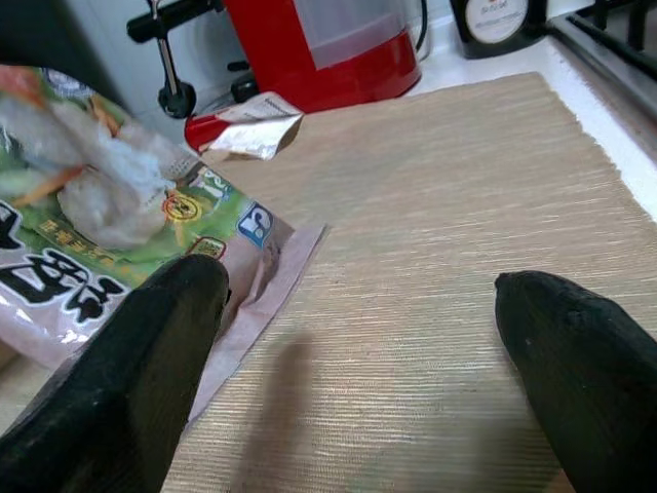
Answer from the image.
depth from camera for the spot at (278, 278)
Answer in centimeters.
17.0 centimetres or so.
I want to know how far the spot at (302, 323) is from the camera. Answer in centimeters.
Somewhere near 14.2 centimetres.
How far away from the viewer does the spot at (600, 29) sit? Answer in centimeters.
About 31.6 centimetres from the camera.
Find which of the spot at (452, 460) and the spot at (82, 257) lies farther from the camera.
The spot at (82, 257) is more distant.
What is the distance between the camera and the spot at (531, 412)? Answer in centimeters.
Approximately 9.0 centimetres.
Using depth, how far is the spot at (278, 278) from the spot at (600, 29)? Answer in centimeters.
It comes to 32.4 centimetres.
